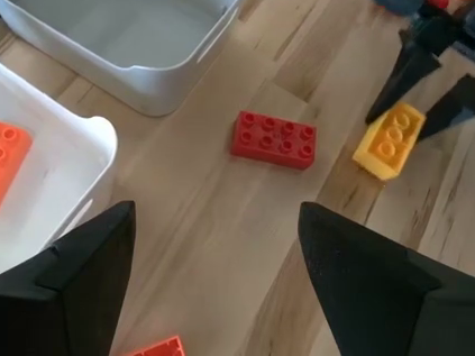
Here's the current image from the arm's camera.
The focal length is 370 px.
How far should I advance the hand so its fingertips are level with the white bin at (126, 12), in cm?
Approx. 25.7 centimeters

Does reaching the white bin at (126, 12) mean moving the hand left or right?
Left

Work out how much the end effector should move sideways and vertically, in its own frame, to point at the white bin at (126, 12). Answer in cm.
6.9 centimeters left and 6.6 centimeters up

